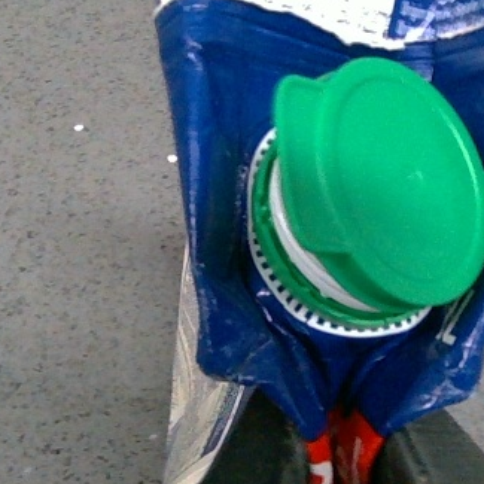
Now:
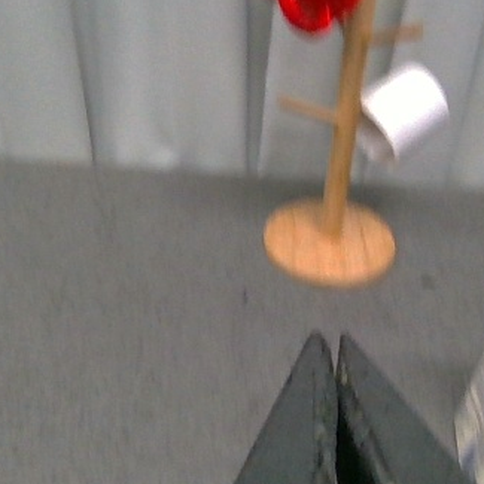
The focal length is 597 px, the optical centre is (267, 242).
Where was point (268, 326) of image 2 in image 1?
hidden
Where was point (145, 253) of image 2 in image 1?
[41, 18]
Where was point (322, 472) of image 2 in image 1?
on the gripper
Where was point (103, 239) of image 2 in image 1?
out of view
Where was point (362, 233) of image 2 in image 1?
hidden
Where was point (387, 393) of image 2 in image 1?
on the gripper
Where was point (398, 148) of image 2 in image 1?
out of view
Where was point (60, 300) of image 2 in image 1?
out of view
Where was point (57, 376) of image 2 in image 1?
out of view
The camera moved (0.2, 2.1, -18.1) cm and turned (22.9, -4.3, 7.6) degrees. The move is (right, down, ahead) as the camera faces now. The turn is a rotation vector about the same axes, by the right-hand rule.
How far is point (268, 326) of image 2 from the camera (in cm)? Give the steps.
Match in image 1: hidden, so can't triangulate
Depth by eye: about 49.4 cm
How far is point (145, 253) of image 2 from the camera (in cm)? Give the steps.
Match in image 1: (41, 18)
Lens distortion: small
With the camera's turn undone = (41, 18) rotated by (-22.9, 4.3, -7.6) degrees = (92, 294)
Parallax in x = 92 - 145 = -53 px
Pixels from centre = 92 - 267 = -175 px
Depth = (focal length * move right - pixels from centre * move ahead) / parallax = (597 * 0.2 - (-175) * (-18.1)) / (-53) = (119.4 - 3167.5) / (-53) = -3048.1 / (-53) = 57.5 cm
